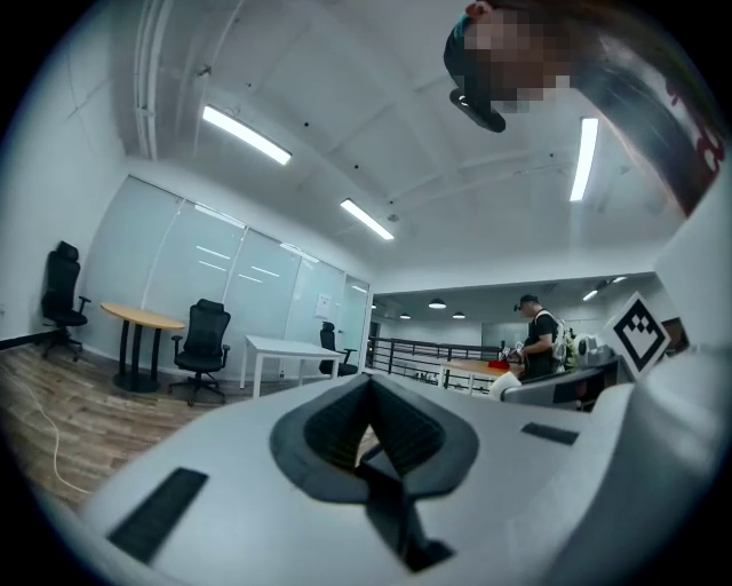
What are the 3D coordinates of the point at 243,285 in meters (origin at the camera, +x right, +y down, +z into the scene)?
(-1.862, -0.099, 2.232)

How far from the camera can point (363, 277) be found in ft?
13.874

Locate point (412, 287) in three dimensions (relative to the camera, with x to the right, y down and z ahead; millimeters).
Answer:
(984, -99, 3791)

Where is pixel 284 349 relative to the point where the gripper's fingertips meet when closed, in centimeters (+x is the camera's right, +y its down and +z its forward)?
(-86.9, 53.5, 150.3)

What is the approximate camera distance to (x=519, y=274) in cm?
243.3

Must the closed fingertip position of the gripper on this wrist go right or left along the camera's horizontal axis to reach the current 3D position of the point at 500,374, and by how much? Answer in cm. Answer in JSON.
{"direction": "right", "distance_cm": 138.7}

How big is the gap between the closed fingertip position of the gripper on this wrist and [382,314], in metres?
5.768

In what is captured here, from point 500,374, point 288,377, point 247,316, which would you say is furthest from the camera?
point 288,377

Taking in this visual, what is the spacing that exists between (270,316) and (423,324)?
176.98 inches

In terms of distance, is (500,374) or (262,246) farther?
(262,246)

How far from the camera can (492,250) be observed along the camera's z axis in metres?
2.836

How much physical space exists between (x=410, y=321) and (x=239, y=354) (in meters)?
4.838

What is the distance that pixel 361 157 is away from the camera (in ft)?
7.731

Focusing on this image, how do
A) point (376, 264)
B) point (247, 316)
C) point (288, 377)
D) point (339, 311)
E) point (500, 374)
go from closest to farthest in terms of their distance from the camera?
point (500, 374) < point (247, 316) < point (288, 377) < point (339, 311) < point (376, 264)

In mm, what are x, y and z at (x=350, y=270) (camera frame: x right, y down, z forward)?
(-413, -499, 3938)

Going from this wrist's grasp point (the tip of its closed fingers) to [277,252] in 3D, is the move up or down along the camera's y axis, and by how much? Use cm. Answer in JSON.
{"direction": "up", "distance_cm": 72.9}

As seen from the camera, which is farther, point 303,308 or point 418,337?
point 418,337

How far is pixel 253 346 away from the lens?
4.822ft

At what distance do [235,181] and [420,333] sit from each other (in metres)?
5.984

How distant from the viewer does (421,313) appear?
18.098 ft

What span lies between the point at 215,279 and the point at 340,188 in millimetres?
2576

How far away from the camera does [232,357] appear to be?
1.997 m

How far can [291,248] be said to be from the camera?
113.50 inches

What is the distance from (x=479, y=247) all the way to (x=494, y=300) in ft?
9.905

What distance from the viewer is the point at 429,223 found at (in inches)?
144.19

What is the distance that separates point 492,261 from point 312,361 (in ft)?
12.594

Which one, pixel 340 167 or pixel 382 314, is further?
pixel 382 314
